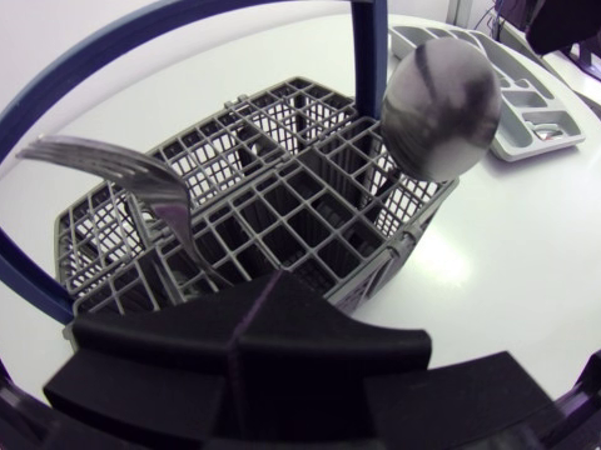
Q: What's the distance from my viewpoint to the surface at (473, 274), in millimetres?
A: Around 232 millimetres.
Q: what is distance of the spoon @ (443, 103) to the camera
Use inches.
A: Around 2.8 inches.
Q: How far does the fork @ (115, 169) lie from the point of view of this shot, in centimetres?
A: Around 7.0 centimetres.
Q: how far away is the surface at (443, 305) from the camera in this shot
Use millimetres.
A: Around 220 millimetres.
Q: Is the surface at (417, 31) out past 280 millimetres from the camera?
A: Yep.
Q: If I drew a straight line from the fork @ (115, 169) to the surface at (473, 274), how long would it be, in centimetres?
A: Around 28.0 centimetres.
